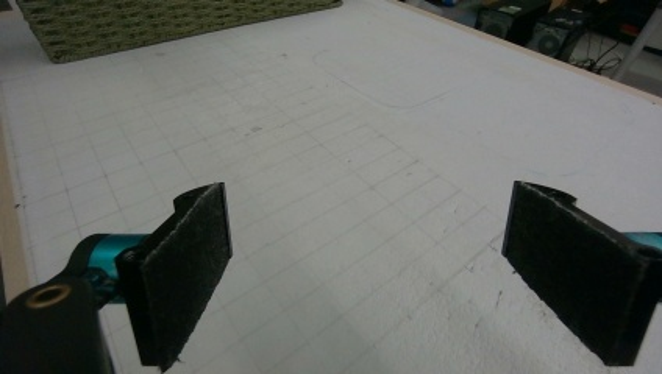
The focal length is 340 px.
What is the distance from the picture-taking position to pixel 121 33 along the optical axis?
1.187ft

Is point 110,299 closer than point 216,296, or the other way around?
point 110,299

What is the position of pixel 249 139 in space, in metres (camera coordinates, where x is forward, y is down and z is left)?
(0.267, -0.037, 0.064)

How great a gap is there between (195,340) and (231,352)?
1.8 centimetres

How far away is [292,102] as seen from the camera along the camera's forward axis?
30.9cm

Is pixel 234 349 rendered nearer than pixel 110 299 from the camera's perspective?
No

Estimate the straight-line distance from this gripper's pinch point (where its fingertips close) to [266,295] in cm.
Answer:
8.9

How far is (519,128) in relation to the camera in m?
0.291

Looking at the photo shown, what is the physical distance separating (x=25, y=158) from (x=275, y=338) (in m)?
0.231

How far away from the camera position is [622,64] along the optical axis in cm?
143.8

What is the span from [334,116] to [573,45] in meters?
1.719

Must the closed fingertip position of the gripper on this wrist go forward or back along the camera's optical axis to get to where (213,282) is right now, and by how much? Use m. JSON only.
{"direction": "back", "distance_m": 0.022}

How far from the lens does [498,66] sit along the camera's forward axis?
1.246 ft

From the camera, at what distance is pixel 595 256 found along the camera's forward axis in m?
0.068

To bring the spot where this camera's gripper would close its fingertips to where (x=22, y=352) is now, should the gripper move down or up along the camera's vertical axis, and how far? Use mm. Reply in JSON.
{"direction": "down", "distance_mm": 16}

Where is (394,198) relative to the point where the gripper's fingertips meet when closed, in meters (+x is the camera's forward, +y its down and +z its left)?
(0.113, 0.002, -0.033)

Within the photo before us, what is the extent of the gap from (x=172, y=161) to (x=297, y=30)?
275 mm

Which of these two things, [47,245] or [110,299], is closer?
[110,299]

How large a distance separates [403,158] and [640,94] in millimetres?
283

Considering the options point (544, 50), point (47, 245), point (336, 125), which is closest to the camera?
point (47, 245)

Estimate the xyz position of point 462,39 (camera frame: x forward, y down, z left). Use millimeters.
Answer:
(433, -189, -170)

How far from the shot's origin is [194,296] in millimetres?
80

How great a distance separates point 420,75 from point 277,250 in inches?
10.03

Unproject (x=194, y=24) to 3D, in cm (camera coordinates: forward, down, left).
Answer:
(40.0, -19.3, 16.1)

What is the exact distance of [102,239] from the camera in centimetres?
7.6

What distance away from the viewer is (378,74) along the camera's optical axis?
0.354 metres

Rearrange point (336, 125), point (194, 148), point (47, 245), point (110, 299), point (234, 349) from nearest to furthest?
point (110, 299), point (234, 349), point (47, 245), point (194, 148), point (336, 125)
